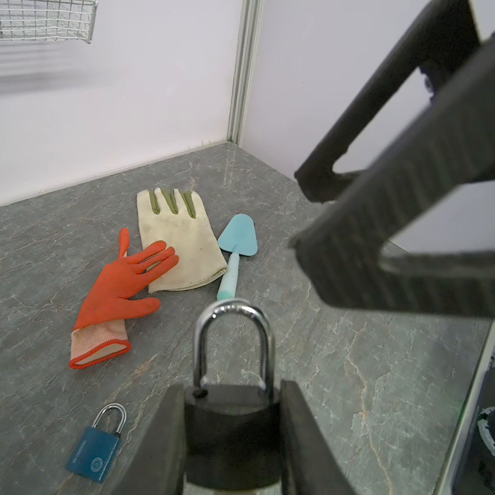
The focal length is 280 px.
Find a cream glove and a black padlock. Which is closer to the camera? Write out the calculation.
Cream glove: pixel (181, 244), depth ≈ 48.3 cm
Black padlock: pixel (233, 432), depth ≈ 8.5 cm
Depths: 8.5 < 48.3
Answer: black padlock
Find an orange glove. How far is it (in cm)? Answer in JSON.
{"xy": [121, 283], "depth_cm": 38.8}
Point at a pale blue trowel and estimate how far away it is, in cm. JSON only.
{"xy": [237, 240], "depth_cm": 50.3}
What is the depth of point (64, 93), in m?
0.524
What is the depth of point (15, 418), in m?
0.289
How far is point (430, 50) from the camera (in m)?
0.098
